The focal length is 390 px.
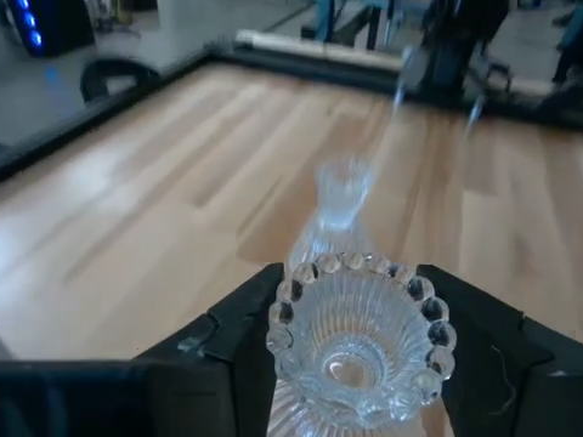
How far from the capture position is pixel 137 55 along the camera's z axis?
3.186 meters

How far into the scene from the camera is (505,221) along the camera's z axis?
36.0cm

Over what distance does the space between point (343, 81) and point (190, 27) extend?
149.16 inches

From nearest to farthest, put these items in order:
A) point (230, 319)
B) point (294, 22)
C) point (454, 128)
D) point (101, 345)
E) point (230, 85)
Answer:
point (230, 319), point (101, 345), point (454, 128), point (230, 85), point (294, 22)

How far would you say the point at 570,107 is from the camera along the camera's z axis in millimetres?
515

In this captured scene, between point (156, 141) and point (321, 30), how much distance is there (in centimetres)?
139.4

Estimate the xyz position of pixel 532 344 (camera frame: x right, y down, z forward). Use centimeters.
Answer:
(3.9, 2.0, 6.1)

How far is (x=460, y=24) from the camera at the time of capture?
485mm

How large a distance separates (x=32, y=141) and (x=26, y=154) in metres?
0.023

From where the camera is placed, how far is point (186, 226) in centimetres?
34.4

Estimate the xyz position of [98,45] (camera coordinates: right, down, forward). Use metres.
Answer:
(-1.617, -1.459, 3.406)

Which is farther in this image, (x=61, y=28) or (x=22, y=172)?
(x=61, y=28)

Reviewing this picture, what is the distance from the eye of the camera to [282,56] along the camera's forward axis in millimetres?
655

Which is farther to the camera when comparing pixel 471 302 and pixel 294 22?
pixel 294 22

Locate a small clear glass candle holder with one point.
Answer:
(352, 340)

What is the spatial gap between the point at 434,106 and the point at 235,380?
0.568 metres

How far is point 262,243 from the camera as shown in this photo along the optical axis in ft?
1.081

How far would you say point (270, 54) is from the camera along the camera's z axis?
0.662 metres
